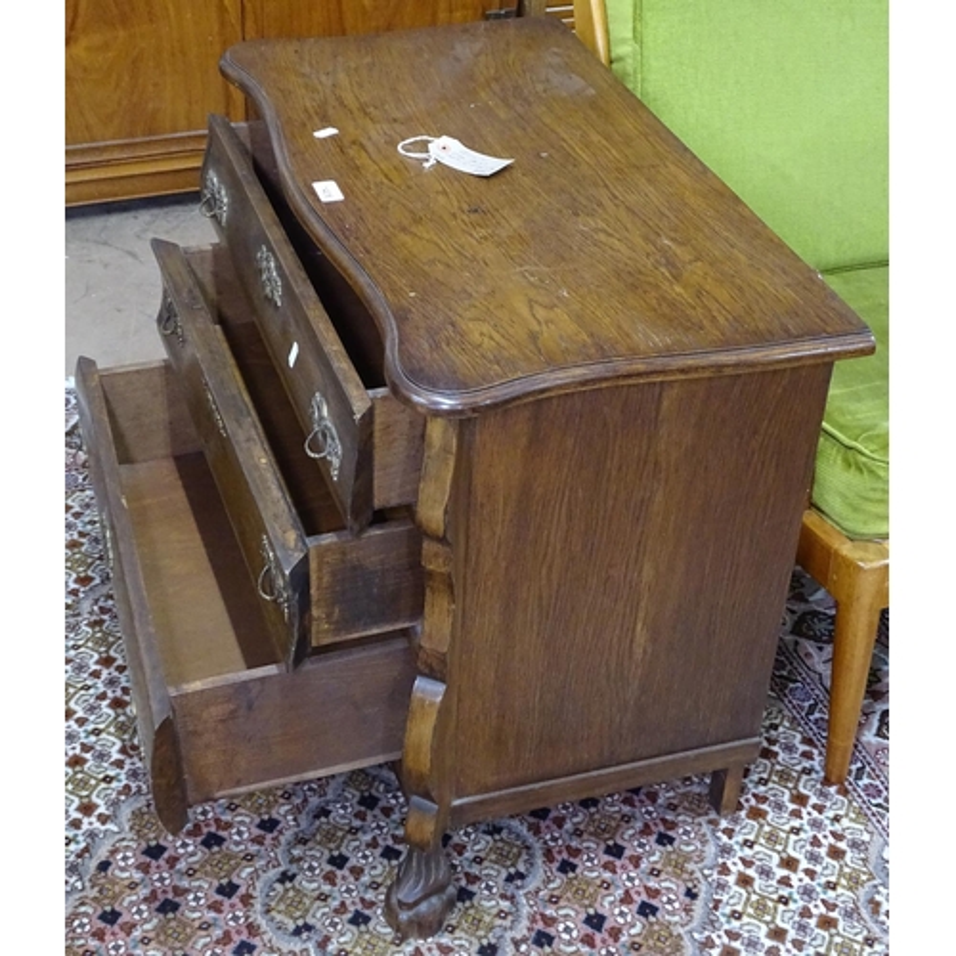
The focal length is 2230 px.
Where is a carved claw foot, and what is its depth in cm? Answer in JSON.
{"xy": [419, 895], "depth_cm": 240.7}
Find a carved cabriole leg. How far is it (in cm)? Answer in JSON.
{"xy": [431, 710], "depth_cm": 226.7}
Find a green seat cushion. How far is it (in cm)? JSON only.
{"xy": [857, 417], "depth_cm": 249.3}
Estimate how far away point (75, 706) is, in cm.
268.3
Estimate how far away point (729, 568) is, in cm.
231.0
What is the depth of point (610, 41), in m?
2.67
